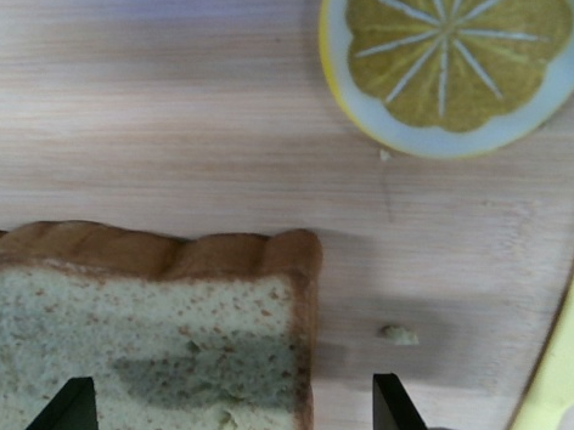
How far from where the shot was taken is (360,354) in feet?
0.516

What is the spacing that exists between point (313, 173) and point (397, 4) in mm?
46

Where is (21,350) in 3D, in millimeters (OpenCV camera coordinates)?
(-89, 45, 152)

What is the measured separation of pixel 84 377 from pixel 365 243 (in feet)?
0.332

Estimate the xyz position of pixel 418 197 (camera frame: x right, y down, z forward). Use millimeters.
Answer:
(35, -5, 126)

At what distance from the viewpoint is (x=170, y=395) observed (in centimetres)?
15.4

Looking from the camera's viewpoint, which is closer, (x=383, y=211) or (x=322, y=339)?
(x=383, y=211)

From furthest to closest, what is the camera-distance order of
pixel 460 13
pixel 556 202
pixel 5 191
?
pixel 5 191
pixel 556 202
pixel 460 13

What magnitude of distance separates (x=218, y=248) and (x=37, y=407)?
0.324ft

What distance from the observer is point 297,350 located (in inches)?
5.32

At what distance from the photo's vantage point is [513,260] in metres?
0.132

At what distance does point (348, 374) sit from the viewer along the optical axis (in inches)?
6.42

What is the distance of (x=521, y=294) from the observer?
0.449 ft

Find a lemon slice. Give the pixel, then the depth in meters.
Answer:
(465, 32), 0.102 meters

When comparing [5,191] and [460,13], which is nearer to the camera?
[460,13]

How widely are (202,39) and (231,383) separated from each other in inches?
3.98

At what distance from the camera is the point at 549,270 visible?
13.2 cm

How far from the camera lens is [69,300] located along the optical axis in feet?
0.452
